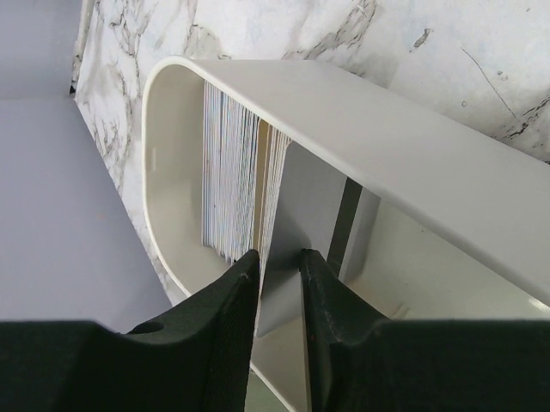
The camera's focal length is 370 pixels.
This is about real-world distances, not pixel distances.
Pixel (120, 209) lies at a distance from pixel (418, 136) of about 42.5 centimeters.
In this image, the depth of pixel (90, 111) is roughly 42.1 centimeters.
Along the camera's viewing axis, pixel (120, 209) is 46.9 centimeters out.
